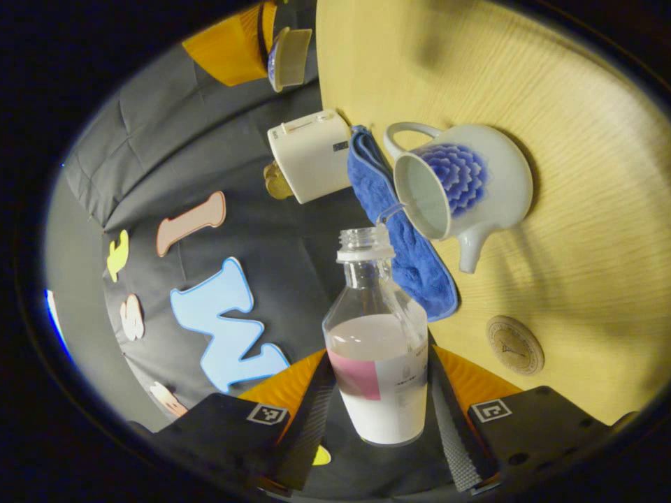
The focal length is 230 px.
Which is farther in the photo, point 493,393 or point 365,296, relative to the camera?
point 365,296

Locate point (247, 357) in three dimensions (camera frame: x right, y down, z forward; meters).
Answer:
(-0.252, 0.317, 0.511)

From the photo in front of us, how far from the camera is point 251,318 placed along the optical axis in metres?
0.539

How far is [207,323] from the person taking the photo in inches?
21.53

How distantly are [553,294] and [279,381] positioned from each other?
0.210 m

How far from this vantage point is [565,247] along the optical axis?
9.2cm

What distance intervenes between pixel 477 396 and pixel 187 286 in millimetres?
742

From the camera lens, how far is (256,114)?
432 mm

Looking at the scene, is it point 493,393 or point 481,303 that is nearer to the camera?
point 493,393

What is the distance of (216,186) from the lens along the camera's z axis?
20.97 inches

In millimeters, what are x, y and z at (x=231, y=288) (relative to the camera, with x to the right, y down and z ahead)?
(-290, 110, 565)

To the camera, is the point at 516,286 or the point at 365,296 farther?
the point at 516,286

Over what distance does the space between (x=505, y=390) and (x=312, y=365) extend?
0.103 metres

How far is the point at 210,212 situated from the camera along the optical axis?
55.4 centimetres

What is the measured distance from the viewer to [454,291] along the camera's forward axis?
0.272 m

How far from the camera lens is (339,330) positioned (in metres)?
0.106

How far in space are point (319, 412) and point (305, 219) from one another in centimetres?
55.3

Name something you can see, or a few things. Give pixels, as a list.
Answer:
- desk (609,230)
- open teapot (460,186)
- coaster (515,344)
